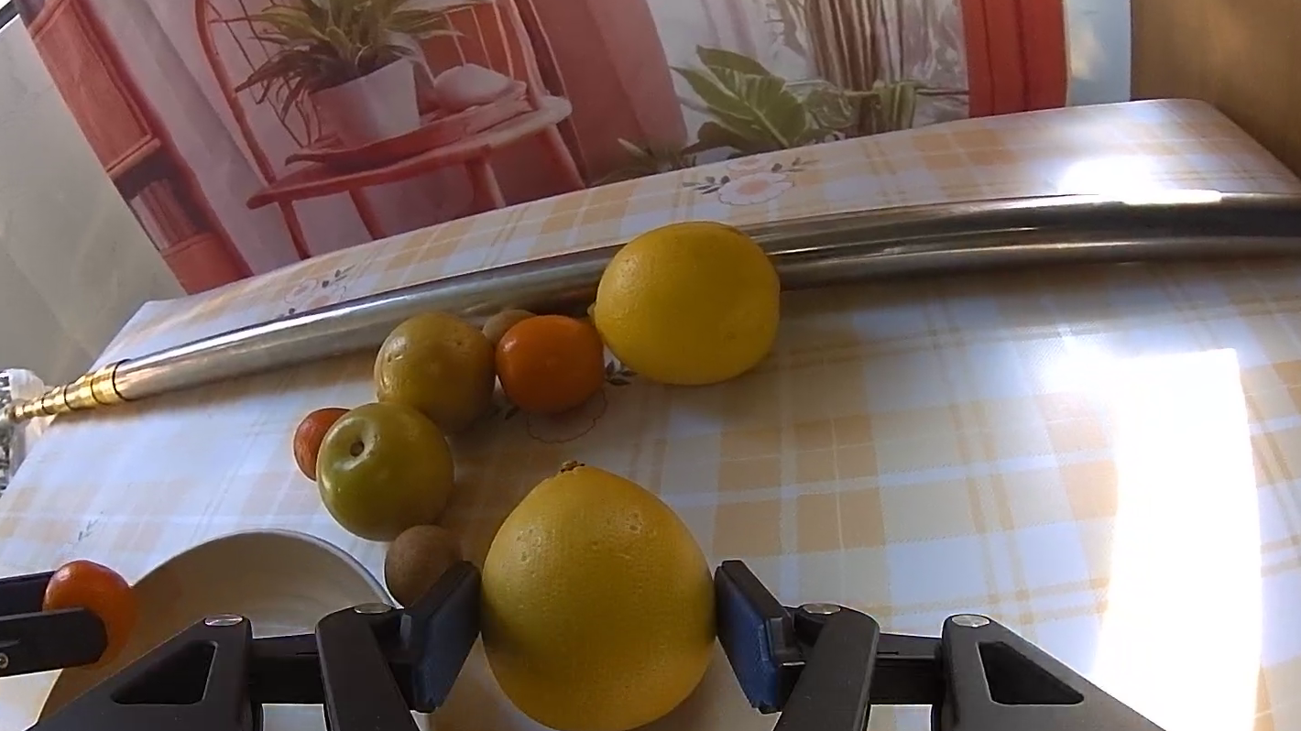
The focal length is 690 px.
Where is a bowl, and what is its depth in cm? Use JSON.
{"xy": [286, 581], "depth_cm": 21.3}
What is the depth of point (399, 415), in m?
0.22
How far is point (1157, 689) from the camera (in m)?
0.12
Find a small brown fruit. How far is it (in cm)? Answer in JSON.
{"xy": [423, 552], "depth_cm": 19.6}
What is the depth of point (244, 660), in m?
0.08
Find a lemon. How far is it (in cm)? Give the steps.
Location: (595, 585)
Opposite edges: (481, 599), (713, 599)
Apparent size = 713 - 481 = 232 px
Actual size: about 4.4 cm
Distance from the camera = focal length * actual size / apparent size = 690 * 4.4 / 232 = 13.1 cm
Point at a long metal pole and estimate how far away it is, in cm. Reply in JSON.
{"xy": [993, 234], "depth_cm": 21.6}
